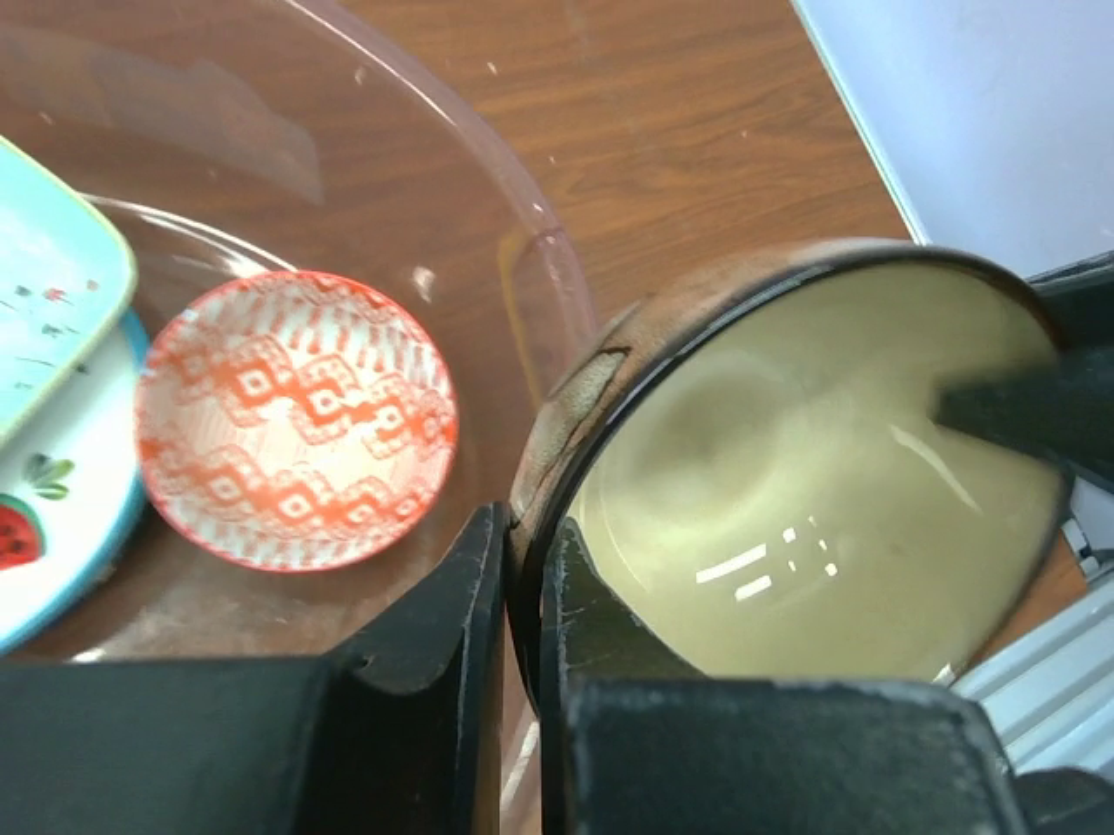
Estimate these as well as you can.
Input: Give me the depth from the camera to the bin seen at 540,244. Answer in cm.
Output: 23.7 cm
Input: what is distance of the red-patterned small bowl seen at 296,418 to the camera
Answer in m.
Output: 0.305 m
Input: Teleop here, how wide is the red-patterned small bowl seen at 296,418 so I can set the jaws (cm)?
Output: 11.8 cm
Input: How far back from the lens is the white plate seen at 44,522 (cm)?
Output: 27.4 cm
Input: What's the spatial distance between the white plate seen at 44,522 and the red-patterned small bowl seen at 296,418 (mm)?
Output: 106 mm
